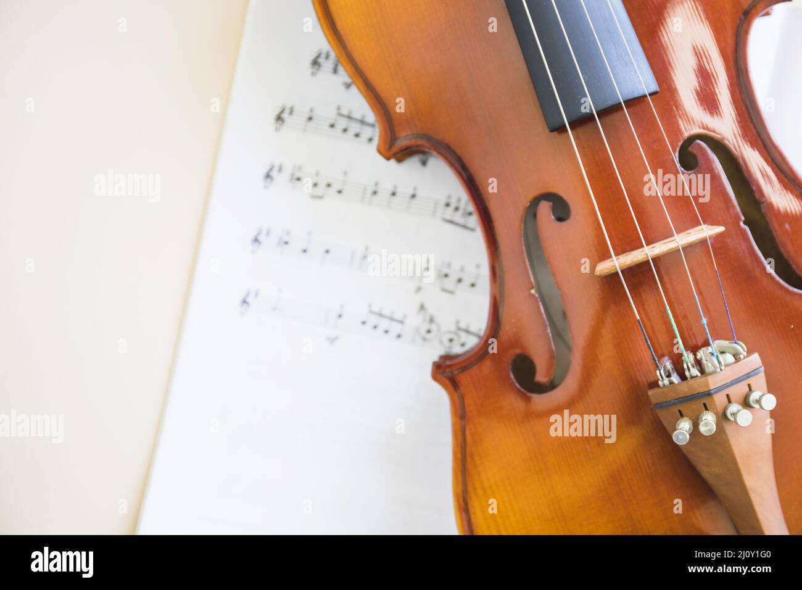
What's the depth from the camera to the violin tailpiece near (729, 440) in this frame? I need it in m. 0.239 metres.
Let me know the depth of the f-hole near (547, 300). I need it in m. 0.266 metres.
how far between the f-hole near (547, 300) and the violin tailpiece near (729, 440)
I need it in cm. 7.1 centimetres.
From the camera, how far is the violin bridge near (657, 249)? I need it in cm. 25.9 centimetres.
